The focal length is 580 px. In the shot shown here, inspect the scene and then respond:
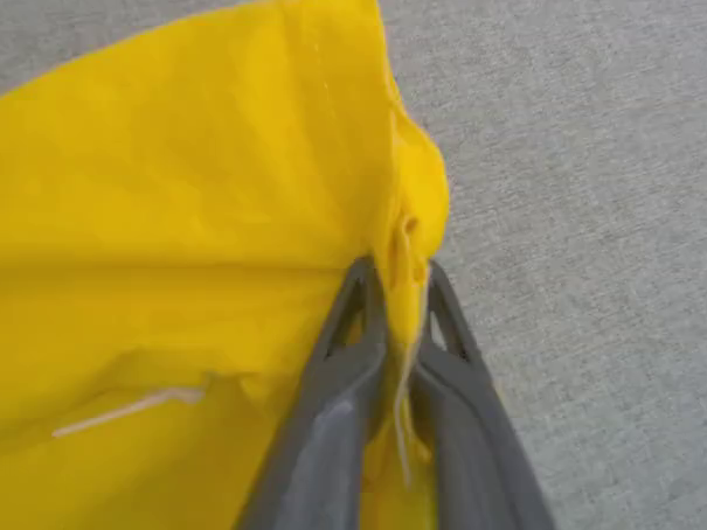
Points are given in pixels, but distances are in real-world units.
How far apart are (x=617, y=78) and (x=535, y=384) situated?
9.8 cm

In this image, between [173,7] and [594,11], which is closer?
[173,7]

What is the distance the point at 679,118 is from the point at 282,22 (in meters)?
0.126

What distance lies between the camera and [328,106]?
124 millimetres

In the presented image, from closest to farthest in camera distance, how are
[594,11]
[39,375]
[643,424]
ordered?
[39,375] → [643,424] → [594,11]

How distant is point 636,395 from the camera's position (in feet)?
0.496

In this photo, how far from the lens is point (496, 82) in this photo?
16.6 cm

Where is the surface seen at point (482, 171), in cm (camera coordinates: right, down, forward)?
(3.6, -2.6, 15.8)

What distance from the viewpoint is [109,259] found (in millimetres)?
123

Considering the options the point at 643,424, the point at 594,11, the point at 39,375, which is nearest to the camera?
the point at 39,375

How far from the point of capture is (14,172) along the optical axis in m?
0.122

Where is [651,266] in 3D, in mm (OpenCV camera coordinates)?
(84, 1, 159)

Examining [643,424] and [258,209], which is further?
[643,424]

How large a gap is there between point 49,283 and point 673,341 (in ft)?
0.508

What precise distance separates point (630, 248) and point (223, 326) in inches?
4.41

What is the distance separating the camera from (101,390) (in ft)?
0.402

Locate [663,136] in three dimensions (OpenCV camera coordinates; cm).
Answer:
(9.5, -3.9, 17.0)

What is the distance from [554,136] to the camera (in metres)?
0.164

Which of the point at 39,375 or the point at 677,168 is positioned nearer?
the point at 39,375

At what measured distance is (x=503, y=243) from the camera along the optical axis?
0.154m

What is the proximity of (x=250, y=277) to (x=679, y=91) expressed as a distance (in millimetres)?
146

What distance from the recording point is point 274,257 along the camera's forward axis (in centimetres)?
12.6
